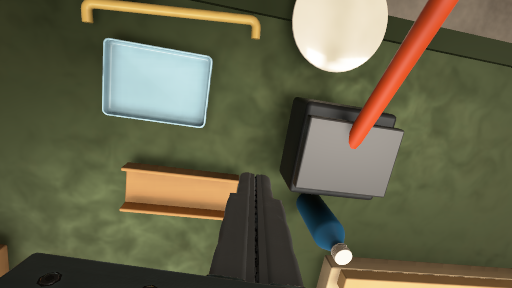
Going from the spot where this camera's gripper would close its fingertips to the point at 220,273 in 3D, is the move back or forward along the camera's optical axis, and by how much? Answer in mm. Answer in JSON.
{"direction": "back", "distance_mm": 117}

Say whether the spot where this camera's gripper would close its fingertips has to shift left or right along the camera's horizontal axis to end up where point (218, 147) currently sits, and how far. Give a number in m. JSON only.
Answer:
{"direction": "left", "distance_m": 0.073}

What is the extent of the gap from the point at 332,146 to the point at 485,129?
42.2 centimetres

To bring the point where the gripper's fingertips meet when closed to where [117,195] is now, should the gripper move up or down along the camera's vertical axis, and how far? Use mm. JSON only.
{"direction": "down", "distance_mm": 68}

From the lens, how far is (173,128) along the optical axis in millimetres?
488

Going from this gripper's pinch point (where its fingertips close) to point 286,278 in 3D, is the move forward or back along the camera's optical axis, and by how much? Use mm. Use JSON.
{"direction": "back", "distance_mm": 114}

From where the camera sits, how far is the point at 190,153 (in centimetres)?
50.5

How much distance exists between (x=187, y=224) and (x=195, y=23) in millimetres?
398

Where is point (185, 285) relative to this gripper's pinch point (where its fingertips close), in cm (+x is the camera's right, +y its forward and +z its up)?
(-1.6, -13.8, -0.2)

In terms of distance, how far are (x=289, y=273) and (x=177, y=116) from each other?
430 millimetres

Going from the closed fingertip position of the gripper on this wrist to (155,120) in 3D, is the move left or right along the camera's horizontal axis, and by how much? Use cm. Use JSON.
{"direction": "left", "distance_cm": 18.0}

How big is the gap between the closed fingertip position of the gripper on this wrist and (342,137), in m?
0.24

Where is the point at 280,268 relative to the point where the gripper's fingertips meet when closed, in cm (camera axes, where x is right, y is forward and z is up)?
(1.1, -11.0, -1.2)

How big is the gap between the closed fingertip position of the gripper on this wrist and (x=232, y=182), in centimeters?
29.5

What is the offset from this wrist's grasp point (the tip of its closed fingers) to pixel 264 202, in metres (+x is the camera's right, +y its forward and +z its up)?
(0.007, -0.055, 0.001)

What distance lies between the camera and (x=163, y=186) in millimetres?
510

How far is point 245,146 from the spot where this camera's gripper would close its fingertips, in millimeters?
310

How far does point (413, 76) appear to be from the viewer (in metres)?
0.51

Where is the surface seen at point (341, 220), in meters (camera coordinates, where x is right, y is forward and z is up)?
(0.196, 0.583, -0.175)

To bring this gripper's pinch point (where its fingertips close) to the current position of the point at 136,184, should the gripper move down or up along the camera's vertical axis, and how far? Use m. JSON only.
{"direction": "down", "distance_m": 0.045}
